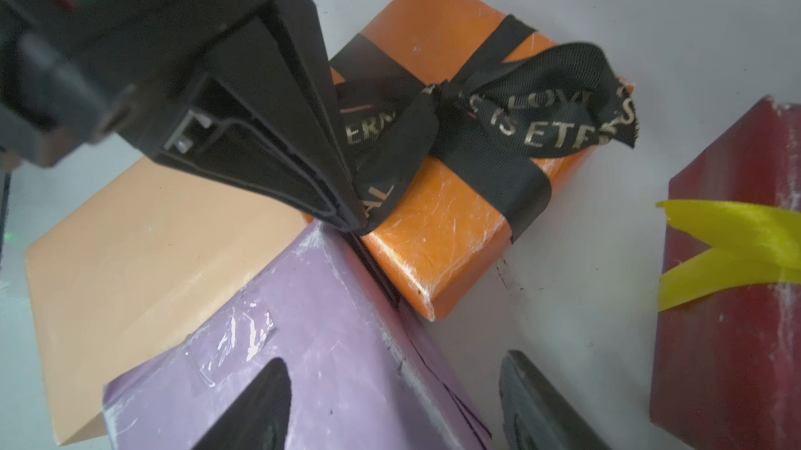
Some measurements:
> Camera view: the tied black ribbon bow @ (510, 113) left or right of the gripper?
right
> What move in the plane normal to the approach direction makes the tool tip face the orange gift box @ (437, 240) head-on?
1.2 inches right, then 0.2 inches up
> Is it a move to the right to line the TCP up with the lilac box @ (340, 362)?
no
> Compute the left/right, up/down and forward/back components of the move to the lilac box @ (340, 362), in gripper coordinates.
0.5 inches left, then 1.4 inches down, then 1.1 inches forward
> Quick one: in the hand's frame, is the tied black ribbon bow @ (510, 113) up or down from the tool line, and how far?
2.0 inches up
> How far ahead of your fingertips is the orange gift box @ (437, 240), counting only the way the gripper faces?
2.2 inches
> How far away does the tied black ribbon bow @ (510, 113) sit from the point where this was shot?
5.7 inches
